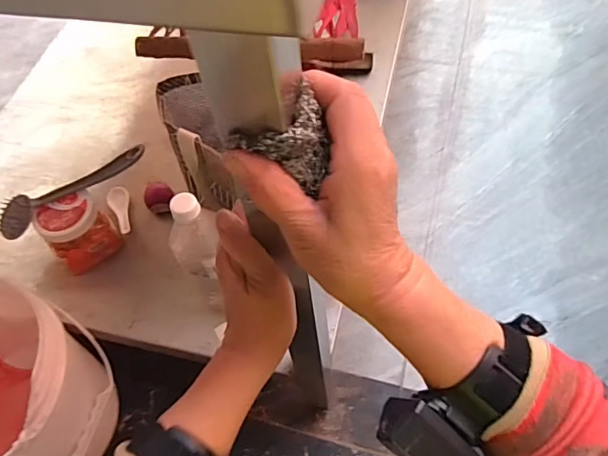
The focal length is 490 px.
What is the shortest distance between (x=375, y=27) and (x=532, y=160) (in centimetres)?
43.4

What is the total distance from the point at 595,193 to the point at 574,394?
866mm

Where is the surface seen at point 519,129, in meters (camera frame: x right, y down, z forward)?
(0.481, -0.219, 1.120)

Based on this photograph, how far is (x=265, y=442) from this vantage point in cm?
75.8

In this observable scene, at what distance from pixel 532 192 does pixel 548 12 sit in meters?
0.63

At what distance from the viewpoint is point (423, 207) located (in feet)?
3.32

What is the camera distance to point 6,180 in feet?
2.84

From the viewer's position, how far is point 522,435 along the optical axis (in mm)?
275

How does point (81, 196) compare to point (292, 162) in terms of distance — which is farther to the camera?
point (81, 196)

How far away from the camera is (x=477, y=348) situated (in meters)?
0.28

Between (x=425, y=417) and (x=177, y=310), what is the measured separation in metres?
0.47

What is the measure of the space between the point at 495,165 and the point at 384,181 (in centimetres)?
88.7

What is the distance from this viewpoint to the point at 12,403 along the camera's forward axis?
2.256 feet

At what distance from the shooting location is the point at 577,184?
3.362 ft

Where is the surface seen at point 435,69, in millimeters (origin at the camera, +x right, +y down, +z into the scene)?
(328, -394, 1242)

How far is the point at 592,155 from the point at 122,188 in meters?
0.95

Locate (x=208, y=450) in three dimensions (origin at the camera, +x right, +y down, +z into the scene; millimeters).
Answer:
(-63, 145, 318)

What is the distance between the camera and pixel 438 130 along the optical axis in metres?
1.13

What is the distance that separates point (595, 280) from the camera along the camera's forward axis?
0.91m

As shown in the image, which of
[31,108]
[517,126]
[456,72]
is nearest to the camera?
[31,108]

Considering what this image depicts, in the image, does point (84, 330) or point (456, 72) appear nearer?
point (84, 330)

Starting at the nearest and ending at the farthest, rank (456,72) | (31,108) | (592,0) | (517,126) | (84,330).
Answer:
(84,330)
(31,108)
(517,126)
(456,72)
(592,0)
